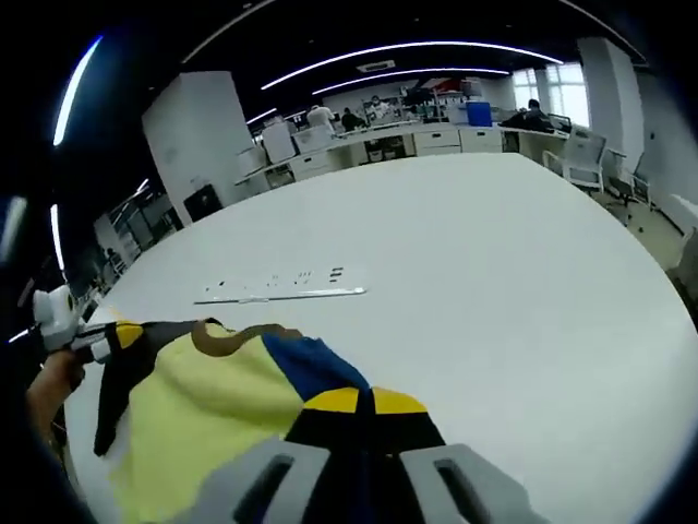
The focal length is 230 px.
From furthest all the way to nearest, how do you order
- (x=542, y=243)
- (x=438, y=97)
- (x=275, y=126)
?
(x=438, y=97) → (x=275, y=126) → (x=542, y=243)

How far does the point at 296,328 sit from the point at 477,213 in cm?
28.8

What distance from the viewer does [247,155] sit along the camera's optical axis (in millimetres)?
1889

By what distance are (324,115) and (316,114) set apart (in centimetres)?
14.7

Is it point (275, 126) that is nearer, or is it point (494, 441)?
point (494, 441)

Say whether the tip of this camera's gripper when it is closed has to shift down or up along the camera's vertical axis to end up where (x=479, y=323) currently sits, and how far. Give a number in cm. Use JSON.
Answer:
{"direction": "up", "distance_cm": 2.1}

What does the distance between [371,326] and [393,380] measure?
0.178ft

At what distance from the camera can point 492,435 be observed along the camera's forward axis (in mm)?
99

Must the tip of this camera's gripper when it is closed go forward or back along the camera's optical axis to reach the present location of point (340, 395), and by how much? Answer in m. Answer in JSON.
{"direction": "back", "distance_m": 0.031}

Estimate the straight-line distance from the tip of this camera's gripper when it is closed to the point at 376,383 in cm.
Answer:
2.9

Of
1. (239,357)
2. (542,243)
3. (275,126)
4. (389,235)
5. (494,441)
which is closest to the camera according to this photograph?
(494,441)

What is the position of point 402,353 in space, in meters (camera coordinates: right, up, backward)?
(0.032, -0.055, -0.165)

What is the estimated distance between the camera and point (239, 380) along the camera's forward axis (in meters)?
0.139

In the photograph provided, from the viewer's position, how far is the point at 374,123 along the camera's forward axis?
4.523m

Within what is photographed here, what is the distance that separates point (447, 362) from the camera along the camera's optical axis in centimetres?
14.8

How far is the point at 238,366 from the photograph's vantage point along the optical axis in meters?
0.148

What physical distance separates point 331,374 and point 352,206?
356 mm

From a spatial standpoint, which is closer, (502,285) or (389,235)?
(502,285)

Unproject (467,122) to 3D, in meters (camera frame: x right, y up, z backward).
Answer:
(1.058, 1.565, -1.709)

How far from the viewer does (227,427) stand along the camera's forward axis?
0.129m

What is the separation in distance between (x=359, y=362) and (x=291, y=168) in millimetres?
2156

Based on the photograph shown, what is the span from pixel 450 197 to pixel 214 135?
2.932 metres

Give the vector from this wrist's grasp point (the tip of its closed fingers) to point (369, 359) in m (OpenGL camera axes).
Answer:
(-0.005, -0.005, -0.040)

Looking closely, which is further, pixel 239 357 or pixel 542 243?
pixel 542 243

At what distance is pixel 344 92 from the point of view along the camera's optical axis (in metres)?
4.336

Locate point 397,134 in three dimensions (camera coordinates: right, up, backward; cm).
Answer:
(31.8, 125.7, -168.3)

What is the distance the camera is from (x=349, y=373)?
0.117m
